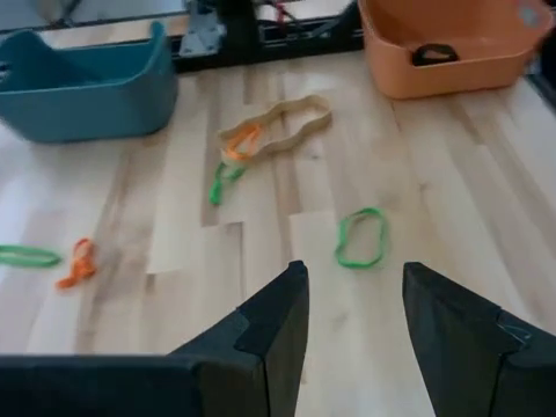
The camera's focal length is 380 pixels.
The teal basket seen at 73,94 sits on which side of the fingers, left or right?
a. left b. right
a.
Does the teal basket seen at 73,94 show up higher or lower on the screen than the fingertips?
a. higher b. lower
a.
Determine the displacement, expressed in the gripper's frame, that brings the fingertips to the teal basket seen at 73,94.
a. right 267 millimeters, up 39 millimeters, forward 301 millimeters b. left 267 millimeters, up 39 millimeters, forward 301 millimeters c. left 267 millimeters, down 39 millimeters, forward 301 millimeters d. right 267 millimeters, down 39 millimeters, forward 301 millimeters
b.
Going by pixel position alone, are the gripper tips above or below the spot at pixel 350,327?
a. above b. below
a.
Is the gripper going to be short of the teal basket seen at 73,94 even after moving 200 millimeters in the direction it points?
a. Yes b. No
a.
